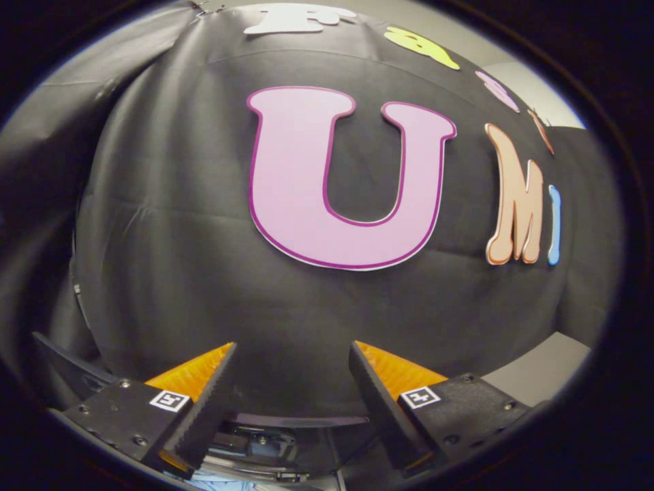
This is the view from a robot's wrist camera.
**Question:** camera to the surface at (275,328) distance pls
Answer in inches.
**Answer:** 11.3

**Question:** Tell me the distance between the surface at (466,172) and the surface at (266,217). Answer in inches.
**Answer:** 11.9

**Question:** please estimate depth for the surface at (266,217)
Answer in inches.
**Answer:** 10.5

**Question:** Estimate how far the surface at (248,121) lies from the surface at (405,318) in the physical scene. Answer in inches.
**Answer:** 15.2

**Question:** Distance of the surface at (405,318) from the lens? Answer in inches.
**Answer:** 12.0

